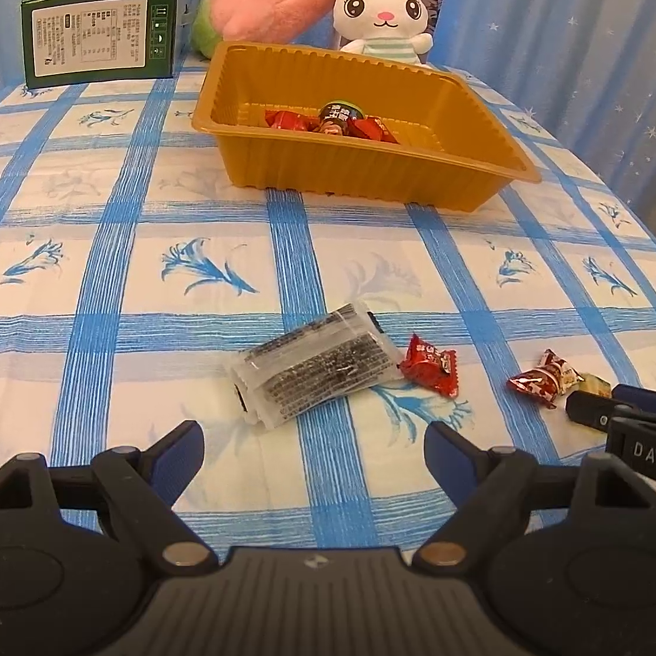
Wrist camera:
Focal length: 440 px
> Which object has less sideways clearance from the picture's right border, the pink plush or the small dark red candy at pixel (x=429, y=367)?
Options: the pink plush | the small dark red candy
the small dark red candy
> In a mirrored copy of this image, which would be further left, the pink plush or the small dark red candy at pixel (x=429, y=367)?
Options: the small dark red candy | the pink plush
the small dark red candy
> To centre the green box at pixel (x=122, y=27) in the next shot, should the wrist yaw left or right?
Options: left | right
left
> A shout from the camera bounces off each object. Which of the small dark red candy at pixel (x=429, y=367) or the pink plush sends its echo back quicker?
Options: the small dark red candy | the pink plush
the small dark red candy
